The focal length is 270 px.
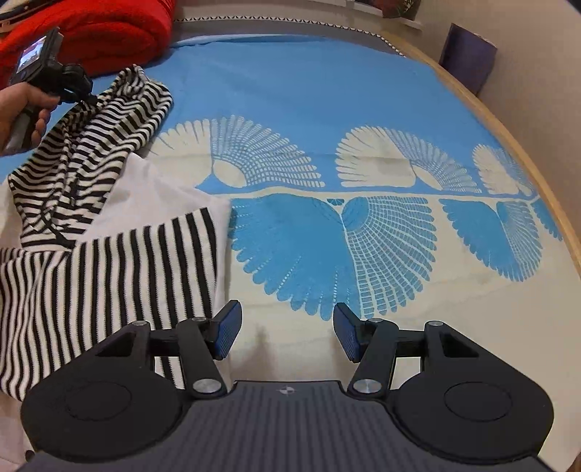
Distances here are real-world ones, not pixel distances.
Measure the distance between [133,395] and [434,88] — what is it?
0.85 meters

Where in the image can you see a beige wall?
[538,54]

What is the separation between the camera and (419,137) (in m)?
0.44

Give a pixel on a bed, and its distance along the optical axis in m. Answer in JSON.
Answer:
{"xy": [363, 108], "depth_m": 0.462}

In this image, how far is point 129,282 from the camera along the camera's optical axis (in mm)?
222

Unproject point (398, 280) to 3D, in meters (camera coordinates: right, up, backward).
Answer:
(0.120, -0.037, -0.279)

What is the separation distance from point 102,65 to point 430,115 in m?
0.80

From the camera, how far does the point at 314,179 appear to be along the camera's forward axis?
340mm

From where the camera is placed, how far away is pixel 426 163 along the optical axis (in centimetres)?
39.9

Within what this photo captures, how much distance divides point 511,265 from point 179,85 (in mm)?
675

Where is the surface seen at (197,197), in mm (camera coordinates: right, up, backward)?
(-100, 53, -283)

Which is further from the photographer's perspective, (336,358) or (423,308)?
(423,308)

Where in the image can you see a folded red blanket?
(108, 24)

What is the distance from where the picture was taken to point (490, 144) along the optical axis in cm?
48.9

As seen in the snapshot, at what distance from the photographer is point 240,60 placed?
1.739ft

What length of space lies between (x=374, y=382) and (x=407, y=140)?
467 mm

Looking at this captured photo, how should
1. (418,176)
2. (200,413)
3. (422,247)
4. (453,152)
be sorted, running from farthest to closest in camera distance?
1. (453,152)
2. (418,176)
3. (422,247)
4. (200,413)

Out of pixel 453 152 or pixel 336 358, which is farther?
pixel 453 152

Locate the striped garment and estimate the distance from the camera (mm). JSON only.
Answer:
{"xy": [90, 152], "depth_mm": 305}

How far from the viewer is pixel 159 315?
0.21m

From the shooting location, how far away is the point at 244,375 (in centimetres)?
21.1

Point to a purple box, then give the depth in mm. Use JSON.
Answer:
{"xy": [466, 58], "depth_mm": 705}
